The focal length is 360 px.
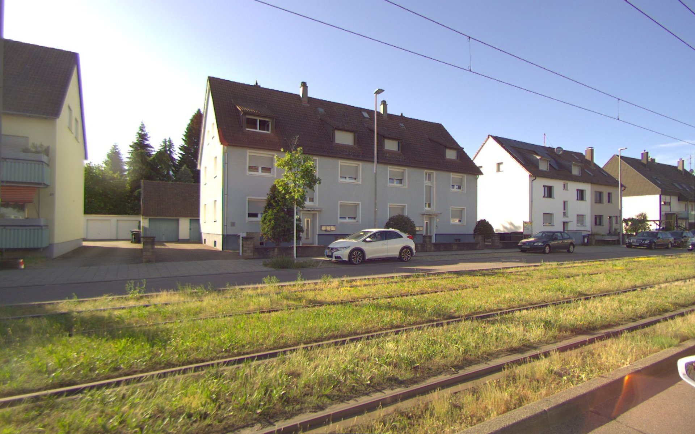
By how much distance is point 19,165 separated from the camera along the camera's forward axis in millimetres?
15774

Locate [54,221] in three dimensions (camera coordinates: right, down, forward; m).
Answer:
(-14.94, 0.07, 18.01)

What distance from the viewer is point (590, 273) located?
10.2 meters

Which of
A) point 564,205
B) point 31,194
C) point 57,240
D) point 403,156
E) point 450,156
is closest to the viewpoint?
point 31,194

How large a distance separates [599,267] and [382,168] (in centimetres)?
1719

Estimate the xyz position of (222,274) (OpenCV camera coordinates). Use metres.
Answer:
(-4.03, 1.66, 11.20)

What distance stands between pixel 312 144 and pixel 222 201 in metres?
7.10

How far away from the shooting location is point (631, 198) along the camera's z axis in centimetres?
5345

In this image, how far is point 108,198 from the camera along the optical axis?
4227cm

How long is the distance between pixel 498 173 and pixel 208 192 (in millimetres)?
30015

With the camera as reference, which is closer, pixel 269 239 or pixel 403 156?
pixel 269 239

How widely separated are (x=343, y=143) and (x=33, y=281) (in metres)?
19.8

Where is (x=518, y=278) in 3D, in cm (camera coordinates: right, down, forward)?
(434, 146, 921)

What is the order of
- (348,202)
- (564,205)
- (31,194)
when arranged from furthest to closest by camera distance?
(564,205), (348,202), (31,194)

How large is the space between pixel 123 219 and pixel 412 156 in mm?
33673

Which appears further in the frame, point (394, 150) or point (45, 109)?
point (394, 150)

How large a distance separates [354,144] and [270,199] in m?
9.55

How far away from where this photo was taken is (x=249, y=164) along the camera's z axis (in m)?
26.7

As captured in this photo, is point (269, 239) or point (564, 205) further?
point (564, 205)

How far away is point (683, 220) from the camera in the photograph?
55598 mm

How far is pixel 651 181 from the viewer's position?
51.9 meters

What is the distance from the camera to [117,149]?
2486 inches

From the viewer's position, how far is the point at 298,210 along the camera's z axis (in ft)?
78.1
